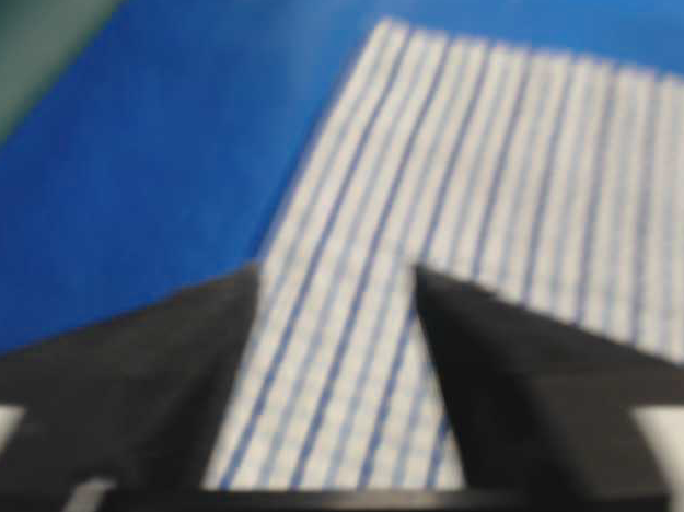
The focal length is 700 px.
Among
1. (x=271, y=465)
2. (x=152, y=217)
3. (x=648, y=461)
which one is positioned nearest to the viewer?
(x=648, y=461)

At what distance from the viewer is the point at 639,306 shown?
0.33 metres

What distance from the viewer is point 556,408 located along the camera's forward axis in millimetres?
89

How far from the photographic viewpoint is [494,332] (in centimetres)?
11.0

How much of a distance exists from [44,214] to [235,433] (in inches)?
7.45

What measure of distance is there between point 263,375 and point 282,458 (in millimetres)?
41

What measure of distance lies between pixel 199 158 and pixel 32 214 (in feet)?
0.33

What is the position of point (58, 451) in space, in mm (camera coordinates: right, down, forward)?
(-37, 25, 89)

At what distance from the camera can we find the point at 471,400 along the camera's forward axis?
0.427 feet

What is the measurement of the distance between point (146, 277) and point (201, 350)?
0.815 feet

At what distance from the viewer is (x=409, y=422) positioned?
0.954 ft

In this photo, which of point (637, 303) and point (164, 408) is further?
point (637, 303)

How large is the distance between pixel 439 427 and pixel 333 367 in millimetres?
52

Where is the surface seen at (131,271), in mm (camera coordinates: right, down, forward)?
(-110, 8, 362)

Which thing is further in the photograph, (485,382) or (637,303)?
(637,303)

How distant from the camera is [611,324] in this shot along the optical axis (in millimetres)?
320

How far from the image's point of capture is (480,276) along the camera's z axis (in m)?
0.34

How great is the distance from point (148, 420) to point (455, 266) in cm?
25.8

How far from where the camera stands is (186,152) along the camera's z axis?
0.43 meters

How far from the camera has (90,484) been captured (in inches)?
3.39

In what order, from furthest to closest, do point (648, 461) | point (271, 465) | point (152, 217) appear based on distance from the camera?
point (152, 217), point (271, 465), point (648, 461)

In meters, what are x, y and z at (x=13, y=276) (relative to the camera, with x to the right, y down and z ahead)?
(-0.172, 0.011, 0.361)

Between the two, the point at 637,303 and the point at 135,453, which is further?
the point at 637,303
